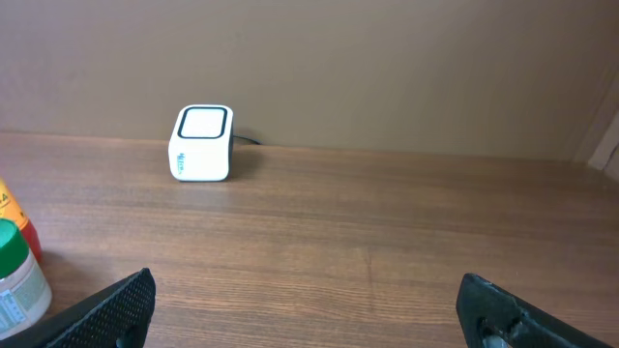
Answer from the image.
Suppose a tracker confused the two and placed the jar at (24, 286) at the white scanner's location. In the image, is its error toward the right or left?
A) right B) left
A
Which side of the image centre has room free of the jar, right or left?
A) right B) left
A
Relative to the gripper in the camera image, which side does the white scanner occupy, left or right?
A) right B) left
B
